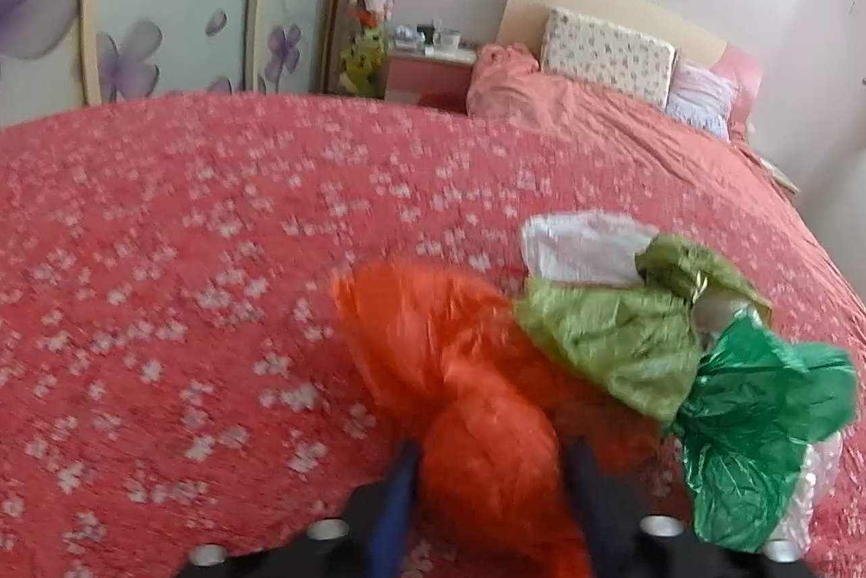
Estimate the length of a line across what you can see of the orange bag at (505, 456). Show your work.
Real span ≈ 6.2 cm
Edge pixels: (437, 521), (585, 382)
Span in the image = √((585 − 437)² + (521 − 382)²) = 203 px
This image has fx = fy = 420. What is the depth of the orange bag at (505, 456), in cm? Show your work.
Distance = focal length × real span / span in the image = 420 × 6.2 / 203 = 12.8 cm
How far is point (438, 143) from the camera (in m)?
0.289
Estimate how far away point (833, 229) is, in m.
2.214
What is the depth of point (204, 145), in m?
0.225
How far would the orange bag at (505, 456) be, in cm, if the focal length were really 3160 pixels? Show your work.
Distance = focal length × real span / span in the image = 3160 × 6.2 / 203 = 96.5 cm
